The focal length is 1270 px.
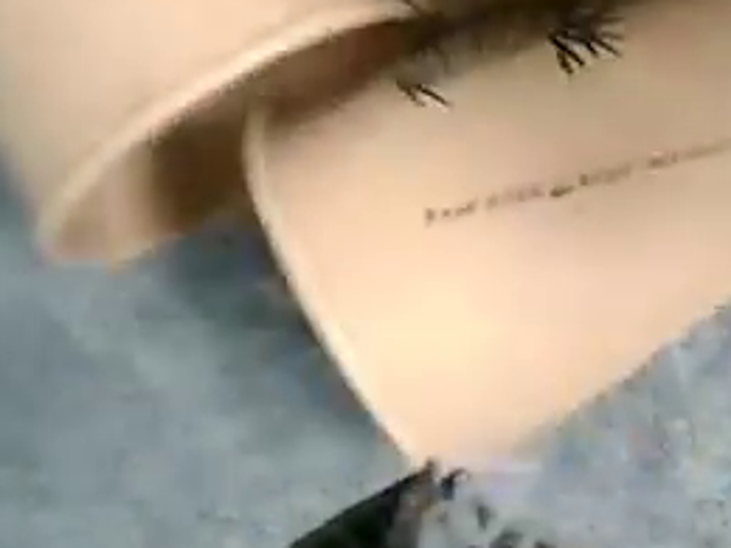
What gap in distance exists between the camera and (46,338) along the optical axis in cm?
26.1

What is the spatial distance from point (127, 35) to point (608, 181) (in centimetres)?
7.2

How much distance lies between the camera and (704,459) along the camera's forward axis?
0.766ft

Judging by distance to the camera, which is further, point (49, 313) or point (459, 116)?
point (49, 313)

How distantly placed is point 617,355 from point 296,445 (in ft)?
0.28

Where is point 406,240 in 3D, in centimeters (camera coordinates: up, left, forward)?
(0.5, -0.6, 18.8)

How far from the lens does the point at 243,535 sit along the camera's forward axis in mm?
260

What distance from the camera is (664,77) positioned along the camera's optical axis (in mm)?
184

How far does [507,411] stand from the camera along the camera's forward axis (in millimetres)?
192

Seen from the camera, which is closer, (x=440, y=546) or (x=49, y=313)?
(x=440, y=546)

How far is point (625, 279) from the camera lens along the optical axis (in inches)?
7.32

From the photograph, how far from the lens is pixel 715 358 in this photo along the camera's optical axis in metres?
0.23

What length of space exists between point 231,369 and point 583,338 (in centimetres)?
8.7

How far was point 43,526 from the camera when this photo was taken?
10.66 inches

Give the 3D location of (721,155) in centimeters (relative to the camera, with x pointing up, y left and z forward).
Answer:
(1.7, -5.2, 18.2)

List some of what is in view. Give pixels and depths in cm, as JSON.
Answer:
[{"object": "flattened cup", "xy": [572, 209], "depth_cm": 18.4}]
